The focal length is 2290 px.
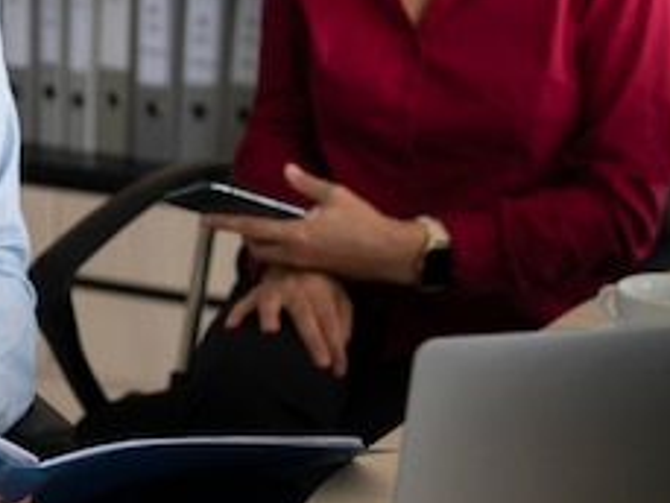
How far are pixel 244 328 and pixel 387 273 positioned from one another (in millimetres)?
149

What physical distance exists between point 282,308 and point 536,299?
0.26m

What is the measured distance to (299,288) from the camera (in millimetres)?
2235

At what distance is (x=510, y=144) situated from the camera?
232cm

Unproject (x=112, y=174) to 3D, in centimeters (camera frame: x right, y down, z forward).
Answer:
(-35, -12, 360)

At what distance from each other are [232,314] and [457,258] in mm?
223

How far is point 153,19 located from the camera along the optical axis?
358cm

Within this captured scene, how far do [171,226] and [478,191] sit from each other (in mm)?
1314

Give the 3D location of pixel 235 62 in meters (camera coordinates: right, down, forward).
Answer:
(-0.15, -0.29, 3.54)

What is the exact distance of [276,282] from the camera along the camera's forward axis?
225cm

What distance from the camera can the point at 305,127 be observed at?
2.46 meters

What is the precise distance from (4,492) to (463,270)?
759 millimetres

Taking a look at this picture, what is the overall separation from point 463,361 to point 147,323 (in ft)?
8.57

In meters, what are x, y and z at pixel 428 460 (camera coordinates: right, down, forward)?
(0.04, 0.10, 1.10)

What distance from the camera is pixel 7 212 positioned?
78.8 inches

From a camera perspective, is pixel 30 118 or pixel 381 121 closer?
pixel 381 121

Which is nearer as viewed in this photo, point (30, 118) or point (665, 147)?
point (665, 147)

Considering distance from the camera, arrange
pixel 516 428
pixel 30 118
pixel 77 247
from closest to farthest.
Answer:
1. pixel 516 428
2. pixel 77 247
3. pixel 30 118

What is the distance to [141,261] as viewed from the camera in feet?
12.0

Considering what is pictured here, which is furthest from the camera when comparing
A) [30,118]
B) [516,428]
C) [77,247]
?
[30,118]

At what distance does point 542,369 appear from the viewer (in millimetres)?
1096

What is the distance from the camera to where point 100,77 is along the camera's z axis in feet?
11.9

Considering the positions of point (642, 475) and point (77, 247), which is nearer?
point (642, 475)
